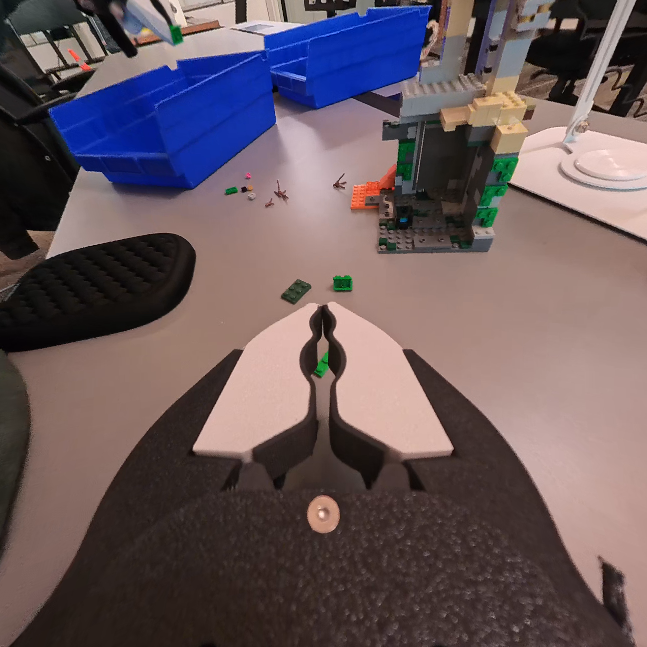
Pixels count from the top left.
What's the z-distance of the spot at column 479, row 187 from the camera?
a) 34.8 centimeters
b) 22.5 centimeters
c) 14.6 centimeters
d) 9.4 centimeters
b) 22.5 centimeters
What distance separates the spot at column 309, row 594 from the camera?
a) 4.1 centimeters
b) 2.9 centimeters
a) 4.1 centimeters
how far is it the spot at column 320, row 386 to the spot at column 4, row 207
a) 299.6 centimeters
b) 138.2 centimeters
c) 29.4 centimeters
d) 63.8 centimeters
b) 138.2 centimeters
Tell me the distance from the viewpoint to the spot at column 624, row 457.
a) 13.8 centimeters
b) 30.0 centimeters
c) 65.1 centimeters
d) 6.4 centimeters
a) 13.8 centimeters
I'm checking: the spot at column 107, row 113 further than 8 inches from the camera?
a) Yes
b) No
a) Yes
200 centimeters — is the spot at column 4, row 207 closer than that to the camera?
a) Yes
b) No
a) Yes
